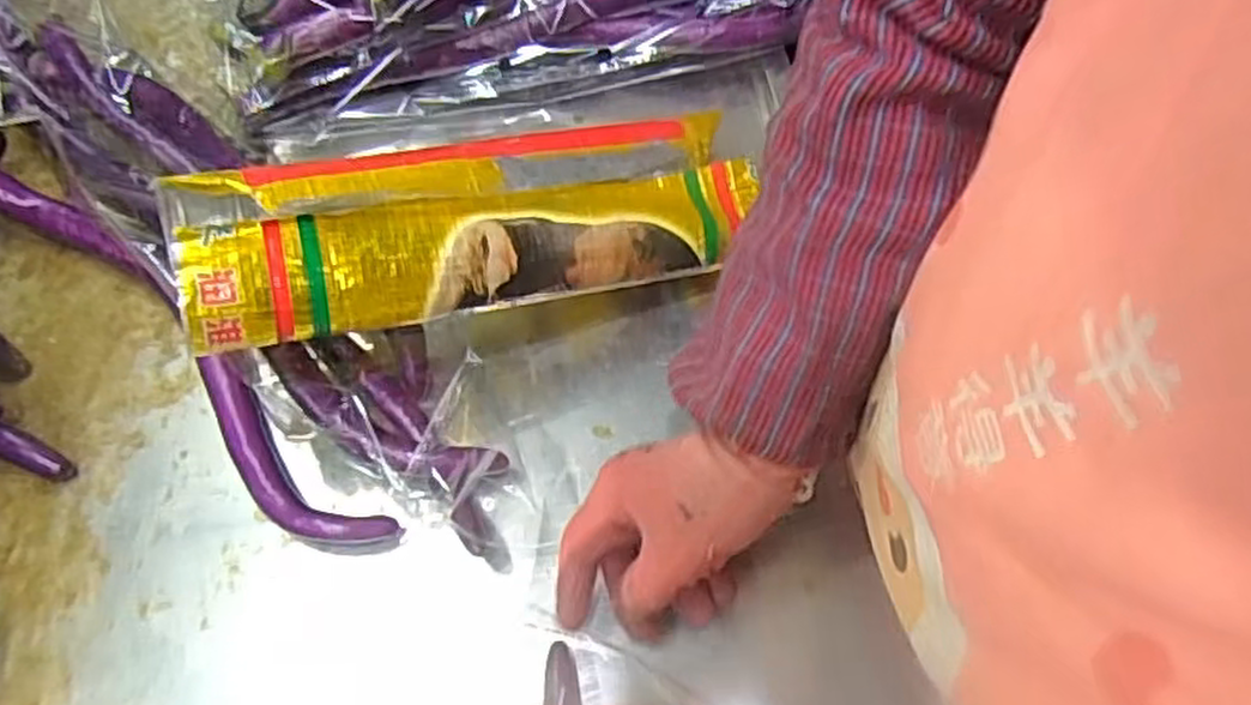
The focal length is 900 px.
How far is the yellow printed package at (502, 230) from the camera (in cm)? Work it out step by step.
Edge pixels: (175, 271), (759, 185)
True size ≈ 32.3 cm
Size in pixels = √((759 − 175)² + (271 − 185)²) = 590 px
Depth = focal length × true size / size in pixels = 900 × 32.3 / 590 = 49.3 cm
